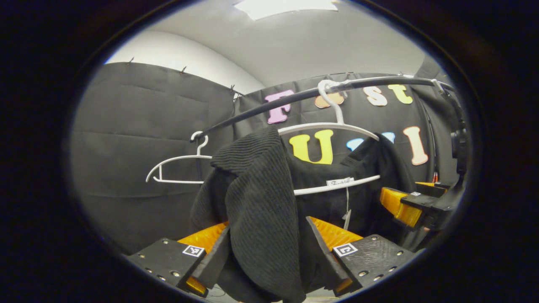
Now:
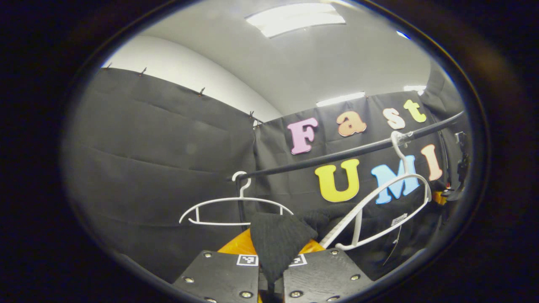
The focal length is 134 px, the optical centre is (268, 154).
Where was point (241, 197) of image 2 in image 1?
[197, 155]
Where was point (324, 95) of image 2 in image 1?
[310, 73]
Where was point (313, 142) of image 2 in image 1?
[289, 112]
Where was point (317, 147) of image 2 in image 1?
[293, 117]
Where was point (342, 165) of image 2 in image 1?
[316, 135]
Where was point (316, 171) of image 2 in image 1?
[290, 140]
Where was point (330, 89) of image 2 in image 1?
[319, 65]
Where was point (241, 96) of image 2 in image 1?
[225, 71]
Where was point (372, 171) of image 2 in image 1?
[347, 144]
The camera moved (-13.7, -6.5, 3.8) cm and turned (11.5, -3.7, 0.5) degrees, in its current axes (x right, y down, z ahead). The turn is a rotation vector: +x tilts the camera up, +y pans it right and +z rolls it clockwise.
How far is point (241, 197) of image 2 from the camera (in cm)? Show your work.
Match in image 1: (197, 155)
Lens distortion: too large to triangulate
Depth ~ 41.0 cm
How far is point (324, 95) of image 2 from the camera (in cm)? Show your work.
Match in image 1: (310, 73)
Lens distortion: too large to triangulate
Depth ~ 246.1 cm
